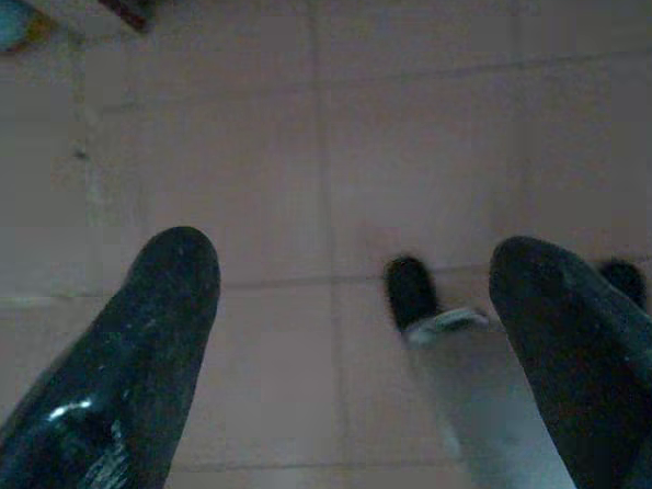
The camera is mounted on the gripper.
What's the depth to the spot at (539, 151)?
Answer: Roughly 0.632 metres from the viewpoint.
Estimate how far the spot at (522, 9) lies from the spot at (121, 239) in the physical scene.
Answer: Around 0.688 metres.
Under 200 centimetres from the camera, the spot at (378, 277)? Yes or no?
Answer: Yes
